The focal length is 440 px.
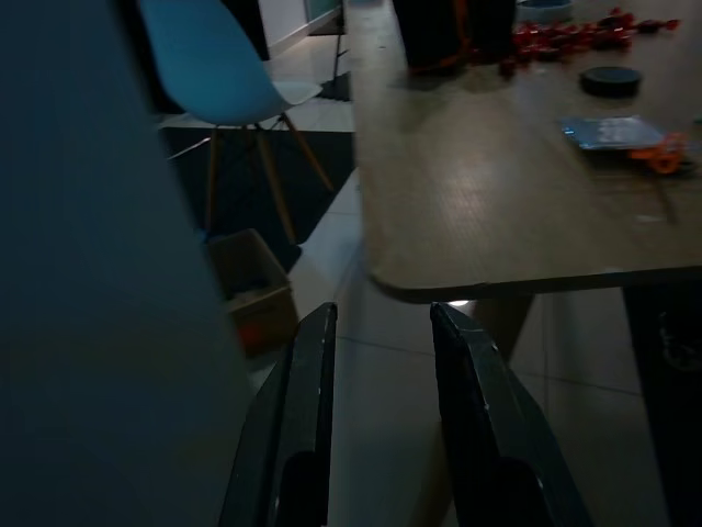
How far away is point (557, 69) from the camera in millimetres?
487

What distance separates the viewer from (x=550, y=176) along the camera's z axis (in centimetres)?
30.8

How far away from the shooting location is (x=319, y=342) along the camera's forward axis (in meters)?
0.088

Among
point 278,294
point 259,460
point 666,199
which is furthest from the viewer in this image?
point 278,294

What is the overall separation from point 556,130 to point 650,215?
13.2 cm

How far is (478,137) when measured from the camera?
1.213 feet

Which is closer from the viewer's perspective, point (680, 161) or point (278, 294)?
point (680, 161)

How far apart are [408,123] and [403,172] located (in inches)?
3.79

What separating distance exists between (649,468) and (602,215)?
2.703ft

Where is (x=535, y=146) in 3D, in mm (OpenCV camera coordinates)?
(140, -93, 345)

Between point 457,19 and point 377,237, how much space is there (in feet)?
1.145

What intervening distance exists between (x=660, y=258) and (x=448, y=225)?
0.371 ft

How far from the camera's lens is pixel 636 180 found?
0.959ft

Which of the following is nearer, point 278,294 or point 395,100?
point 395,100

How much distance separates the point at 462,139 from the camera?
0.369m

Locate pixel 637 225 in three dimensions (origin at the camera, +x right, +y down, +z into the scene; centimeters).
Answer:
(16.3, -2.3, 25.6)

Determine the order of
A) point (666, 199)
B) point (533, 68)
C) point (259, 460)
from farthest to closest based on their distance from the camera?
point (533, 68) > point (666, 199) > point (259, 460)

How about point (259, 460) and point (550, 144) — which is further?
point (550, 144)

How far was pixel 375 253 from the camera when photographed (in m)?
0.261

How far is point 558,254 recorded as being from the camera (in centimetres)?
24.4

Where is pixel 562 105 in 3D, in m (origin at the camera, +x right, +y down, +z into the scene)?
(0.189, -0.146, 0.406)

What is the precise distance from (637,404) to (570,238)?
90.9 centimetres

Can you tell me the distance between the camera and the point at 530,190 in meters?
0.297
